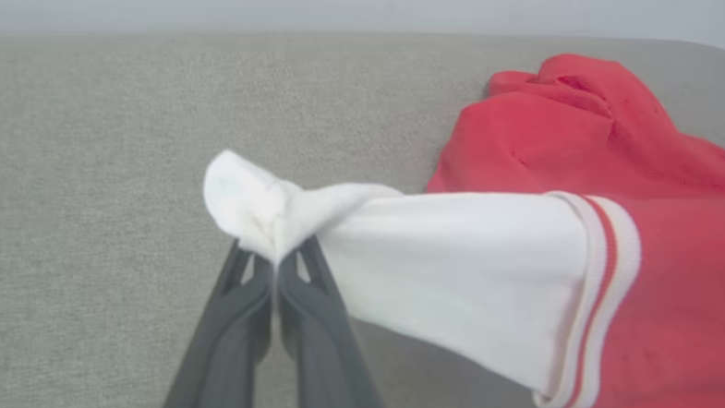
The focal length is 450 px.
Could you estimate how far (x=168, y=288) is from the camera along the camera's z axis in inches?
9.01

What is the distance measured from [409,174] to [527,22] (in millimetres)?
490

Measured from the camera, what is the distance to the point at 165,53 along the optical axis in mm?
358

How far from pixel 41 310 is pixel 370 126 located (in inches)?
9.61

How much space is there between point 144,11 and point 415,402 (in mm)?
507

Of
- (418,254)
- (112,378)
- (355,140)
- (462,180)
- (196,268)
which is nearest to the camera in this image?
(418,254)

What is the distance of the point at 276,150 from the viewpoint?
306 mm

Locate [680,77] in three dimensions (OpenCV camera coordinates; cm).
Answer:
(33.5, -13.6, 52.2)

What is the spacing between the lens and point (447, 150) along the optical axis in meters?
0.312

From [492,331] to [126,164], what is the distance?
0.774 feet

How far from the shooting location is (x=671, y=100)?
1.569 feet

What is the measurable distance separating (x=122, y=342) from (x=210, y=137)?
0.150 meters

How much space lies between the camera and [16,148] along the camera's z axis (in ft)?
0.848

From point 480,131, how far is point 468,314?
17.9 centimetres

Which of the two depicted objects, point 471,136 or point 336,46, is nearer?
point 471,136

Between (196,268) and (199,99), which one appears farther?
(199,99)

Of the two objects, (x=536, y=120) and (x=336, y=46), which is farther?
(x=336, y=46)

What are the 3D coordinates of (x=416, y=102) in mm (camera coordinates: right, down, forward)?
(42, -83, 377)

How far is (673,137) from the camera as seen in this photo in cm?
35.0

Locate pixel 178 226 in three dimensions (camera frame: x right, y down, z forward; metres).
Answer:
(-0.107, 0.013, 0.252)

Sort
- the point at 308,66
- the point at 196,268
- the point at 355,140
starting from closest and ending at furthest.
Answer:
the point at 196,268, the point at 355,140, the point at 308,66

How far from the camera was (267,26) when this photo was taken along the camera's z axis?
0.565 m

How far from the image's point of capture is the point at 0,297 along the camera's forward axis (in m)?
0.203
